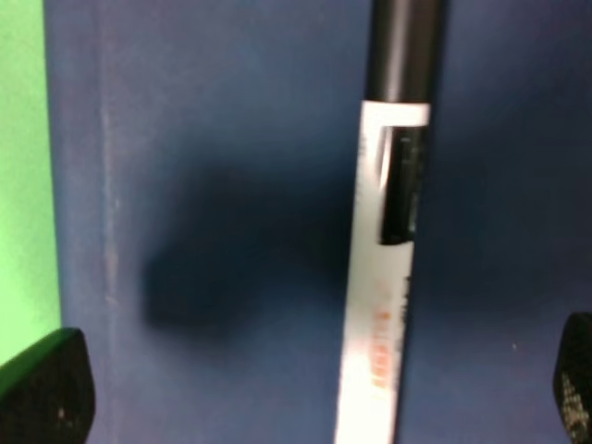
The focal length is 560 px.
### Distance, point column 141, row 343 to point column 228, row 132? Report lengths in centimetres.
6.2

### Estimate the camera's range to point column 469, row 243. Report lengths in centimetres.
15.4

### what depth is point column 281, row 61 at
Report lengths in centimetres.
13.8

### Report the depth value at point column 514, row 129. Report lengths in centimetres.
14.7

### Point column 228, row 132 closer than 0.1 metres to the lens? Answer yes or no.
No.

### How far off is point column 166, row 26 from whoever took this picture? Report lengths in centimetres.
13.4

